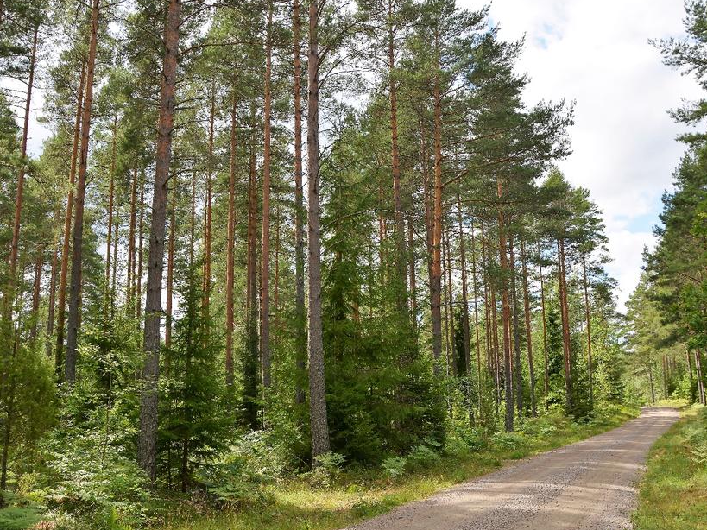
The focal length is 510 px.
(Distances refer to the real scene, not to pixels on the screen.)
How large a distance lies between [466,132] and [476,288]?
13.2 m

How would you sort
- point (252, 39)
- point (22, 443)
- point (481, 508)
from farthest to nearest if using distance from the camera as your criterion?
point (252, 39) → point (481, 508) → point (22, 443)

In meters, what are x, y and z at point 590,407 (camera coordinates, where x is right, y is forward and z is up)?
(15.28, 32.53, -9.22)

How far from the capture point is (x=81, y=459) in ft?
26.3

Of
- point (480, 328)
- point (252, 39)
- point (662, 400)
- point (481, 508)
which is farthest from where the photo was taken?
point (662, 400)

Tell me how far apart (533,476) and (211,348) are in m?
8.91

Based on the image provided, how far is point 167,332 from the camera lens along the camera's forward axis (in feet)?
45.2

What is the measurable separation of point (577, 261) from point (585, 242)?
5.37m

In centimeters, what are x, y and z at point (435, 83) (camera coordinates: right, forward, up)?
(290, 1795, 640)

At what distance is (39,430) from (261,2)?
35.7ft

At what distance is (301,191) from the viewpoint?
16.5 m

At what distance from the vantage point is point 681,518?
8106 millimetres

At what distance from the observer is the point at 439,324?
17325 mm

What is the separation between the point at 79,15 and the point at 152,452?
15.1 metres

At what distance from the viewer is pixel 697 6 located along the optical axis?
19796 mm

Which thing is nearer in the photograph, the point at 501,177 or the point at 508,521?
the point at 508,521

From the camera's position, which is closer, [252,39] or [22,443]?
[22,443]

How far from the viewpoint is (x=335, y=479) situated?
1189 cm

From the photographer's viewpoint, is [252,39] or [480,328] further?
[480,328]

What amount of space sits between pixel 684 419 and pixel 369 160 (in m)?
29.0

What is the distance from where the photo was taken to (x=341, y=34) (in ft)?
42.6

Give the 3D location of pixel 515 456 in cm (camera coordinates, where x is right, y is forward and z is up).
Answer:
(564, 1750, -664)

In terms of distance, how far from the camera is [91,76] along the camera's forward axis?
57.4 feet
